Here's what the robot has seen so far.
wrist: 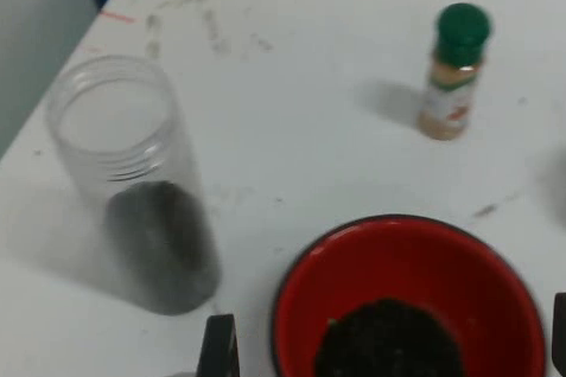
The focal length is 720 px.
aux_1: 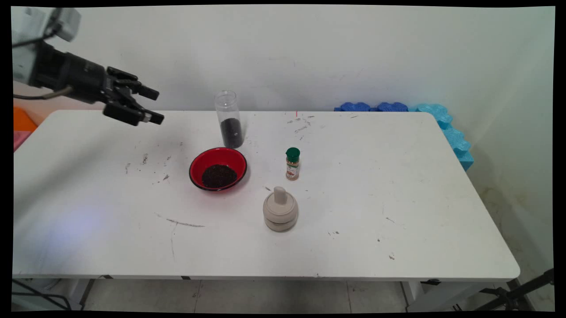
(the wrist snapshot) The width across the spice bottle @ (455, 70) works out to 3.0 centimetres.
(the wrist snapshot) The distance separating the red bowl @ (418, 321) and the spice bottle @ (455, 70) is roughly 16.7 centimetres.
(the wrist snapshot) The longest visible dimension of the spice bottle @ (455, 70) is 10.1 centimetres.
